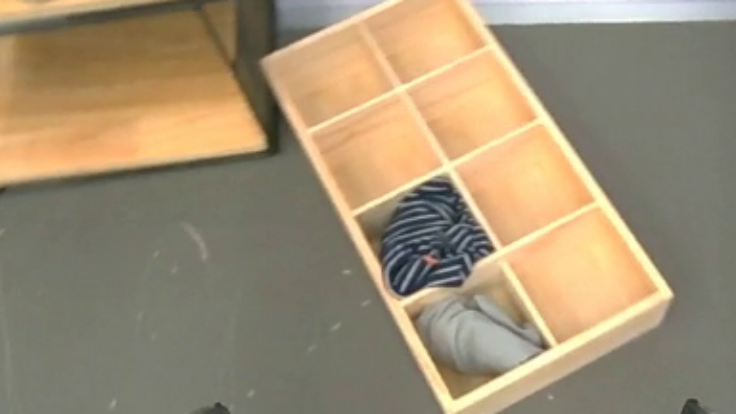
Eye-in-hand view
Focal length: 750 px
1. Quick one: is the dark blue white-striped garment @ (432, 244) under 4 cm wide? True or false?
False
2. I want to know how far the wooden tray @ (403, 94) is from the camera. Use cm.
54.3 cm
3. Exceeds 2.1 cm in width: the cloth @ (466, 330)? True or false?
True
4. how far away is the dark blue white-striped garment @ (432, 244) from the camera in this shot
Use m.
0.494 m
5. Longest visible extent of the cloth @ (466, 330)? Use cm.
7.6 cm
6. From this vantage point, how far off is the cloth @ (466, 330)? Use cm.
47.7 cm
